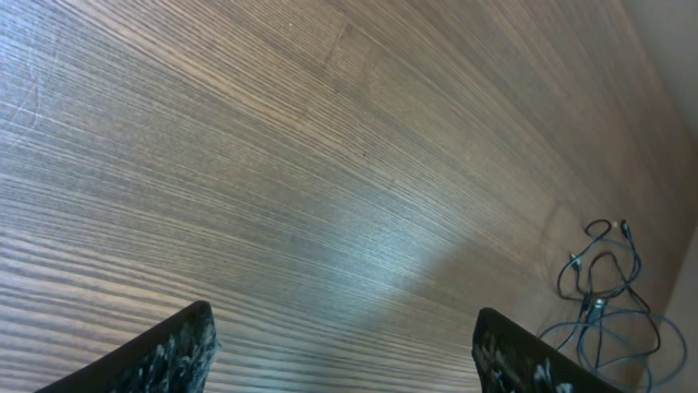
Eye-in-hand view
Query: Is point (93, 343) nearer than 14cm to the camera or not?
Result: nope
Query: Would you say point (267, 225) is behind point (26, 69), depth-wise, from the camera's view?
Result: yep
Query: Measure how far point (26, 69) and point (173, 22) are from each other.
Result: The straight-line distance between point (26, 69) and point (173, 22) is 8.0cm.
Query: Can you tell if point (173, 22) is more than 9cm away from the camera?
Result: yep
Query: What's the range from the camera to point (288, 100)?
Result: The image puts point (288, 100) at a depth of 26.0cm.
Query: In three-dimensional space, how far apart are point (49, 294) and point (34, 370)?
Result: distance from point (49, 294) to point (34, 370) is roughly 4.7cm
